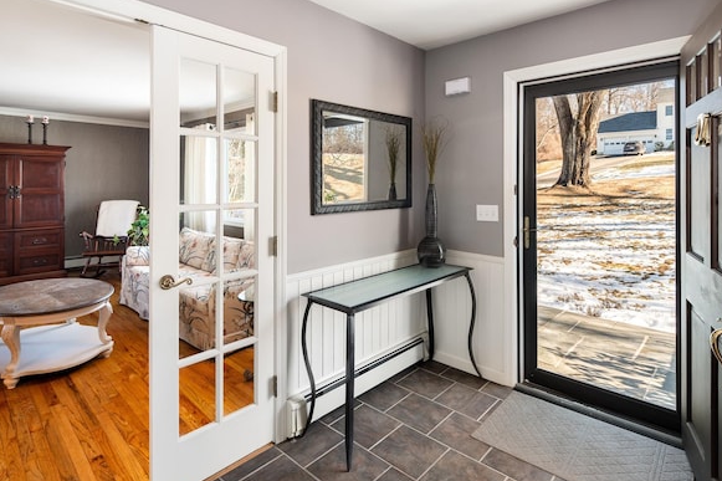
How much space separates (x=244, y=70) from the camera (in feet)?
6.78

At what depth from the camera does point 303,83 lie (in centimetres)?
235

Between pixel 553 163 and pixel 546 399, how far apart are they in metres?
1.52

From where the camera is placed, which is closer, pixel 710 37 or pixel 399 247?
pixel 710 37

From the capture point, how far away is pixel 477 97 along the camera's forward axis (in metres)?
2.94

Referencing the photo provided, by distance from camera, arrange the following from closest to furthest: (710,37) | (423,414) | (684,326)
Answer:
1. (710,37)
2. (684,326)
3. (423,414)

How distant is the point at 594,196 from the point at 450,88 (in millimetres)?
1219

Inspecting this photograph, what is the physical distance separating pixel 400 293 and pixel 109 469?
1684mm

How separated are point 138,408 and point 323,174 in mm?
1835

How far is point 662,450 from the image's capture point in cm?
219

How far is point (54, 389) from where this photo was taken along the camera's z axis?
2.83m

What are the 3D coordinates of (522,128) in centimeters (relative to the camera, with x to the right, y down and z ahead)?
(108, -74, 283)

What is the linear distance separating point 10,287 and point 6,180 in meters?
2.80

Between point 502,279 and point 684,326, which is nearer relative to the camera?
point 684,326

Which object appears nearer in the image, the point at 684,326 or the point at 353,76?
the point at 684,326

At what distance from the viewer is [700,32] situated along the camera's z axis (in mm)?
1753

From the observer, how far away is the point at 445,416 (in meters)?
2.53

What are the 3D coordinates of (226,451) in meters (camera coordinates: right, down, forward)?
(-0.66, 1.03, 2.07)

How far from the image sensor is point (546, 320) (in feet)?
9.56

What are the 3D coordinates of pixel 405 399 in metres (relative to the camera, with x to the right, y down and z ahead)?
(0.29, 1.03, 2.74)

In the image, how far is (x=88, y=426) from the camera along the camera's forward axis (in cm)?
238

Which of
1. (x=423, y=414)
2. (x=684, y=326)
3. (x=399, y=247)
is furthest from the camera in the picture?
(x=399, y=247)

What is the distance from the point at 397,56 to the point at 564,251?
1751mm
